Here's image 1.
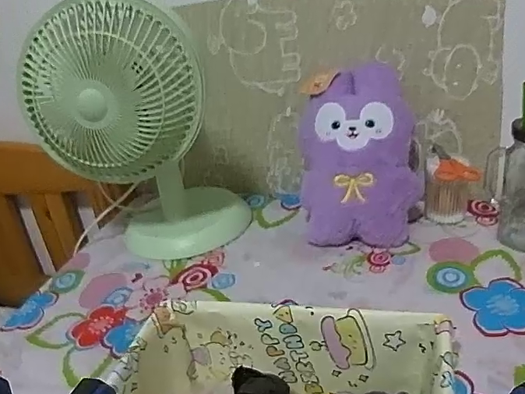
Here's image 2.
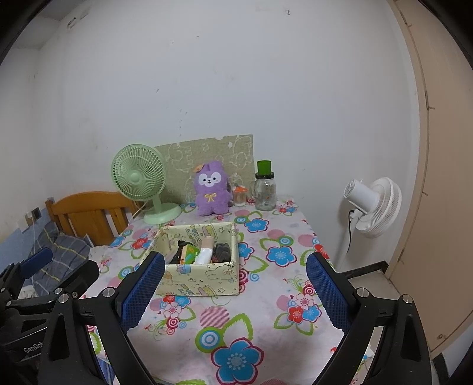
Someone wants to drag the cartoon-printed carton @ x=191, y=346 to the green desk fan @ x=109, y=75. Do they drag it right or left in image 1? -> Left.
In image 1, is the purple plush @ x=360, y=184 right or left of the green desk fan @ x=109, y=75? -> Right.
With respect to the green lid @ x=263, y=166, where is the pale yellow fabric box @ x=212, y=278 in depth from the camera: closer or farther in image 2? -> Closer.
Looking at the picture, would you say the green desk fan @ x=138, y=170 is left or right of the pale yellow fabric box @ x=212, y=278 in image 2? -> Left.
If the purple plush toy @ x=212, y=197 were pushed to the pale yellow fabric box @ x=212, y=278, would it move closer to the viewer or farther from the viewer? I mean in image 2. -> Closer.
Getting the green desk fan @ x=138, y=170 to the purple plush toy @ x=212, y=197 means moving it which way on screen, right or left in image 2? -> Right.
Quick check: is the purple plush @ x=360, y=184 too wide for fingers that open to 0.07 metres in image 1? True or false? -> True.
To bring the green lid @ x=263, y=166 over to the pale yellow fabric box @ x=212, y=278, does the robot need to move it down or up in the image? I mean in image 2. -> Down.
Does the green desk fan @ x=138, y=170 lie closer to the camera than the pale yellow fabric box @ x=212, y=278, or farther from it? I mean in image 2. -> Farther.
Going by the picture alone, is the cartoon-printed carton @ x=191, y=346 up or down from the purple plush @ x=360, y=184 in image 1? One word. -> Down.
